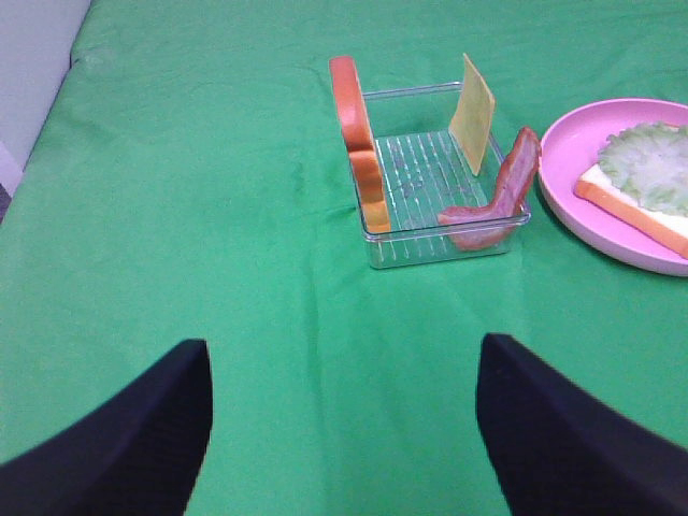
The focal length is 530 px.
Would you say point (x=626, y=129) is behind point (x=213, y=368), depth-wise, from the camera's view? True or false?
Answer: true
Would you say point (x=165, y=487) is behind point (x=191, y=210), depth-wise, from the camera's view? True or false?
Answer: false
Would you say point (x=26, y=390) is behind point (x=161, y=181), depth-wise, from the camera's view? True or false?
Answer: false
